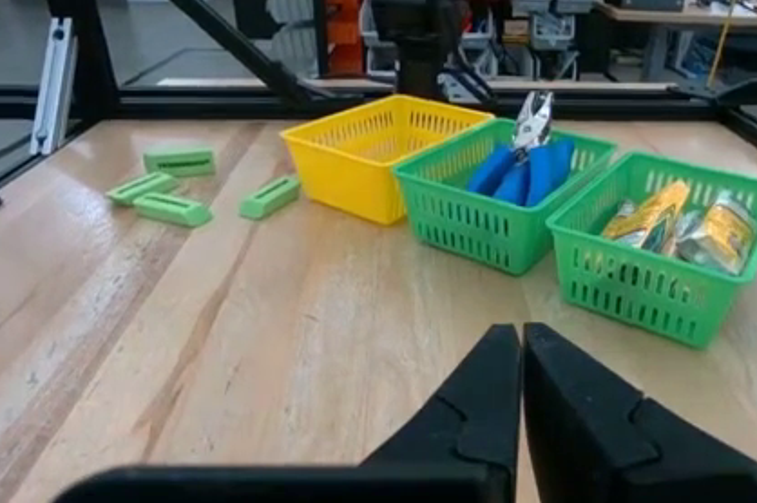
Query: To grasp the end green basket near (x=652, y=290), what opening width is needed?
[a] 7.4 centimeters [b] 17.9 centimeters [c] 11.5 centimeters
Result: c
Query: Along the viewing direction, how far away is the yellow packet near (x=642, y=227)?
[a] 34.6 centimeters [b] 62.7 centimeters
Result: a
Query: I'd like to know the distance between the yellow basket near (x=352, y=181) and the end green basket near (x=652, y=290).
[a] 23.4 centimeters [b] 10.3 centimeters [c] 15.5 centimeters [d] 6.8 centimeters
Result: a
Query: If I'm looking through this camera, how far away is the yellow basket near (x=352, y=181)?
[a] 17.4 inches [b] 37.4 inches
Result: a
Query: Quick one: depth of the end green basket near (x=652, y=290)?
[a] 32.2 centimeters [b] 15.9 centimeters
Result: a
